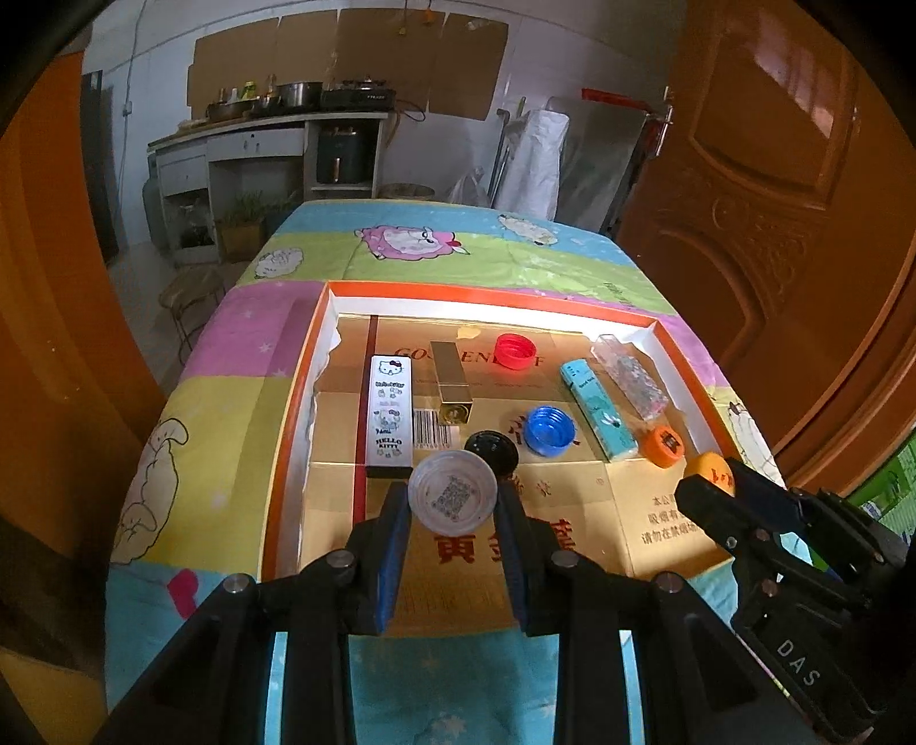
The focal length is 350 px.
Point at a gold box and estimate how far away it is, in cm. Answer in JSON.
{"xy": [456, 399], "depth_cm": 19.4}
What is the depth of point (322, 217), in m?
0.413
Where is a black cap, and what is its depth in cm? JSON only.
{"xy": [501, 454], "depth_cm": 18.7}
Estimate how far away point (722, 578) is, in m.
0.161
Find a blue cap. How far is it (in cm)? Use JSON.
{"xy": [548, 430], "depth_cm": 20.8}
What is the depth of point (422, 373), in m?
0.233
